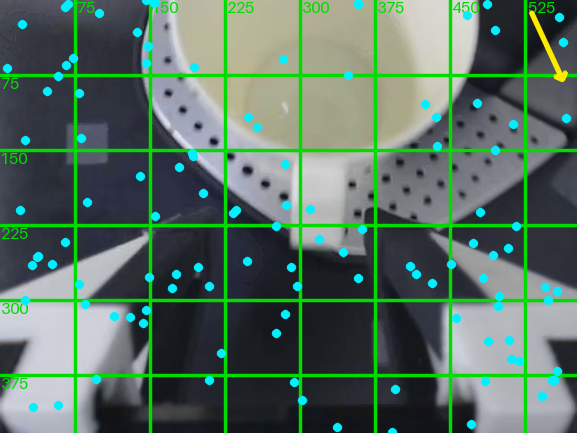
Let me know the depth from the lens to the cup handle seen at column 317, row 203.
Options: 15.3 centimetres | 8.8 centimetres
15.3 centimetres
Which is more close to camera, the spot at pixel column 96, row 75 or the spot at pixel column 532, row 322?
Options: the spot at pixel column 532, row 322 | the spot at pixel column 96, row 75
the spot at pixel column 532, row 322
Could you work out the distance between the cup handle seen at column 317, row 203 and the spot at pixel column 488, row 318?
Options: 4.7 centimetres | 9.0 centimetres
9.0 centimetres
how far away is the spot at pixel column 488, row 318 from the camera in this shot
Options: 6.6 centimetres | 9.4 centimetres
6.6 centimetres
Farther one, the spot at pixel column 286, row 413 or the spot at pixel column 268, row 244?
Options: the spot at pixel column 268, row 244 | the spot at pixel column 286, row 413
the spot at pixel column 268, row 244
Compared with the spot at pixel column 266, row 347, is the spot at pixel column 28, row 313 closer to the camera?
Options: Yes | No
Yes
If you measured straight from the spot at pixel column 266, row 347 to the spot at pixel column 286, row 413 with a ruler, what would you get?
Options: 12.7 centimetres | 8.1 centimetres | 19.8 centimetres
19.8 centimetres
